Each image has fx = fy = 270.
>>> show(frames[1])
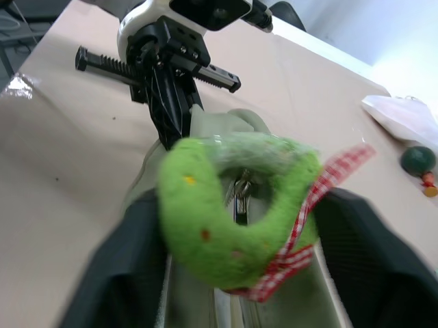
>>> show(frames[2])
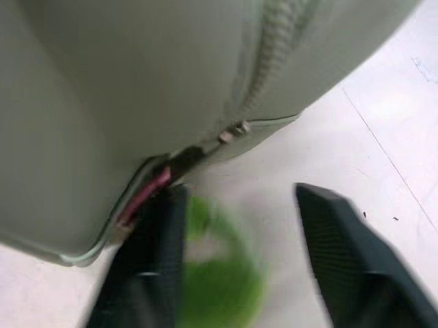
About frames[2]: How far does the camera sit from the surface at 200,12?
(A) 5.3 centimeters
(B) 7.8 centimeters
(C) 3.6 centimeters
(A) 5.3 centimeters
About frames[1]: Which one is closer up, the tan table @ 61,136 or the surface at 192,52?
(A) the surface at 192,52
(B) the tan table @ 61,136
(A) the surface at 192,52
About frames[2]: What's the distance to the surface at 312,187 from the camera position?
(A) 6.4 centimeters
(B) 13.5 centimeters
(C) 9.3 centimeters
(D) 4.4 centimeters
(C) 9.3 centimeters
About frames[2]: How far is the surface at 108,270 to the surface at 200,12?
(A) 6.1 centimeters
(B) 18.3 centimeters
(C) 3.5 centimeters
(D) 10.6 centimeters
(A) 6.1 centimeters
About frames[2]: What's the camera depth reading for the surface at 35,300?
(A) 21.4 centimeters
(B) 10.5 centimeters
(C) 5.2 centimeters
(B) 10.5 centimeters
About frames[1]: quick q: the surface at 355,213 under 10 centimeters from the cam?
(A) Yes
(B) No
(A) Yes
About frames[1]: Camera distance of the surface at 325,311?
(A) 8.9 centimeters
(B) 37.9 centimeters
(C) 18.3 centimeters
(A) 8.9 centimeters
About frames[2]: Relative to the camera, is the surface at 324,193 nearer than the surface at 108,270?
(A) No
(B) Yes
(A) No
